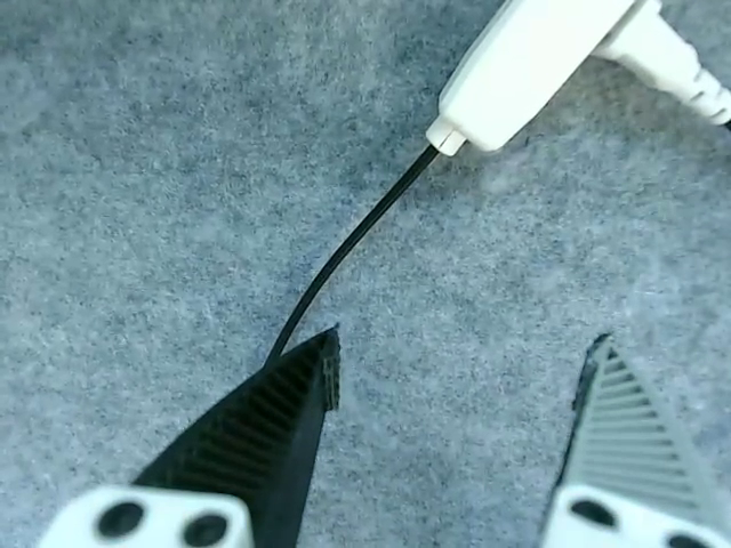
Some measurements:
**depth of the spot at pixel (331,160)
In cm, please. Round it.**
16 centimeters from the camera.

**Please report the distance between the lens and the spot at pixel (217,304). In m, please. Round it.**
Around 0.19 meters.

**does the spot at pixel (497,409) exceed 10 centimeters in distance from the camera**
yes

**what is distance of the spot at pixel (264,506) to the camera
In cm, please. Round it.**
Roughly 8 centimeters from the viewpoint.

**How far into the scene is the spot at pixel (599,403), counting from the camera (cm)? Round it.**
Approximately 10 centimeters.

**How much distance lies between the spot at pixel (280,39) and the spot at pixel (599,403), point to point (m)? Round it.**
The distance is about 0.13 meters.

